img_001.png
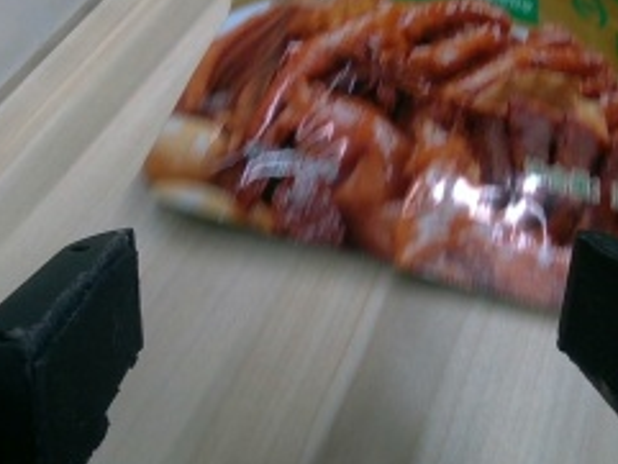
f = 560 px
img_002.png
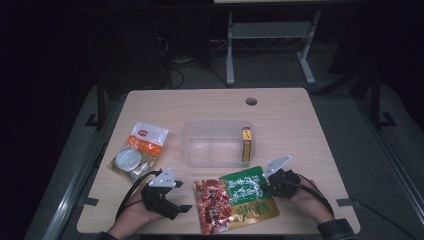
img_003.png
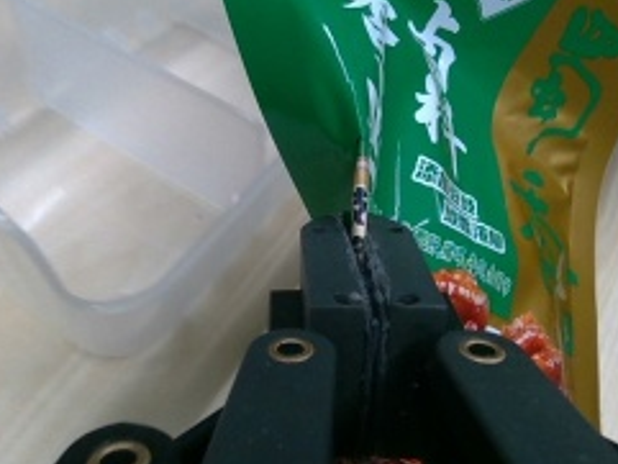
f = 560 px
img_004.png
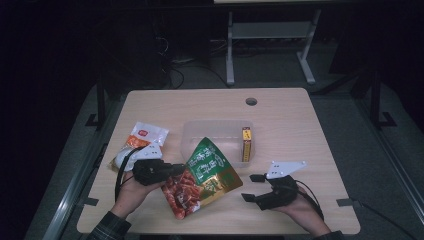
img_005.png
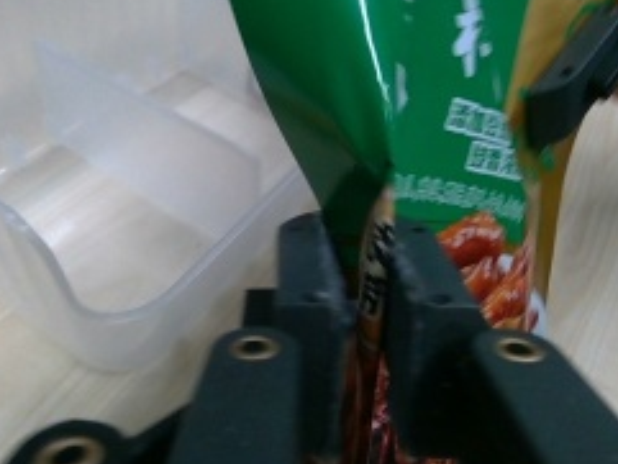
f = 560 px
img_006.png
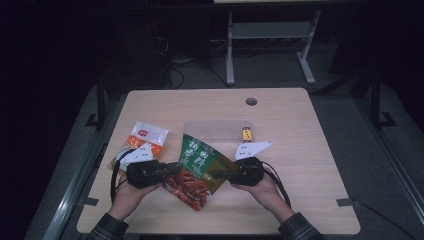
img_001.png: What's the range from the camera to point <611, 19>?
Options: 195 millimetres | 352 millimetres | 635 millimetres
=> 195 millimetres
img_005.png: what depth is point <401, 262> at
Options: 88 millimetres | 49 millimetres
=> 88 millimetres
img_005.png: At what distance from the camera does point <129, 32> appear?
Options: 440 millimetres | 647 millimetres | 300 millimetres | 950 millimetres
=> 300 millimetres
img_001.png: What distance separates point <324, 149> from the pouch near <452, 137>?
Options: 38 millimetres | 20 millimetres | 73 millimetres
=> 38 millimetres
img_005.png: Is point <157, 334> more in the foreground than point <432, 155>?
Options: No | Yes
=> No
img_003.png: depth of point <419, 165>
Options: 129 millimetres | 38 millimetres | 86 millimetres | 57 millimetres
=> 129 millimetres
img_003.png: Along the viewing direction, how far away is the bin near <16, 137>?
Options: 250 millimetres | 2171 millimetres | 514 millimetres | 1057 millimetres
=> 250 millimetres
